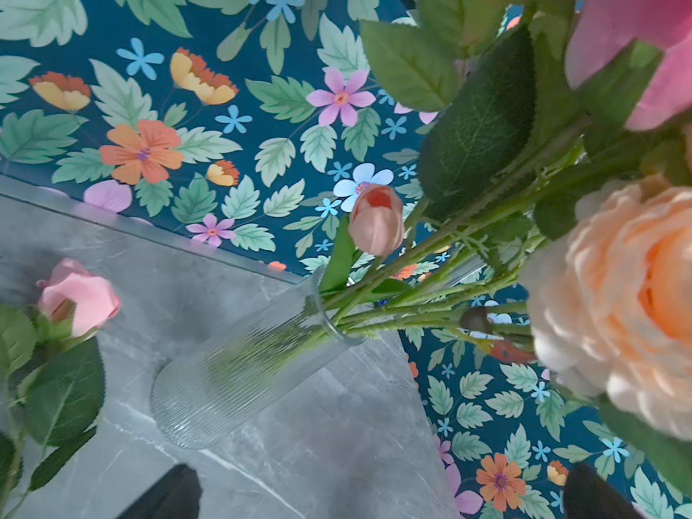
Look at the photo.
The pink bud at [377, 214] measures 1.1in across.
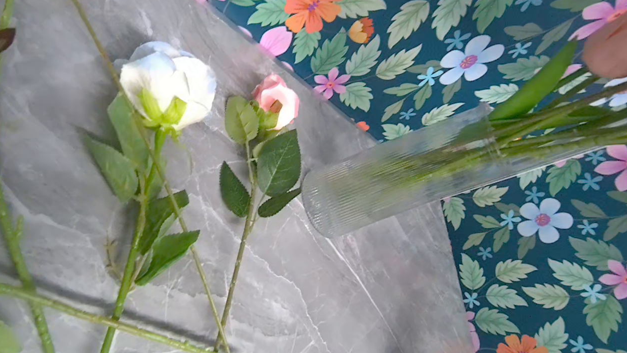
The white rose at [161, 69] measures 2.4in across.
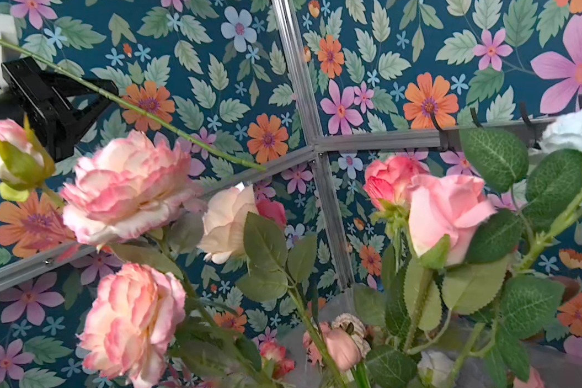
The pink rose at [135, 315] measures 1.9in across.
